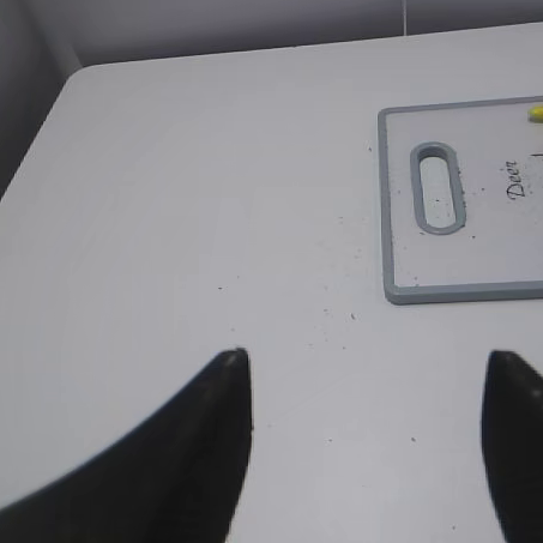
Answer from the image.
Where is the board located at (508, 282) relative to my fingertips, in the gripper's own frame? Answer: 106 millimetres right / 106 millimetres down / 285 millimetres forward
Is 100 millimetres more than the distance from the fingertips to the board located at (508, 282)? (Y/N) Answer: N
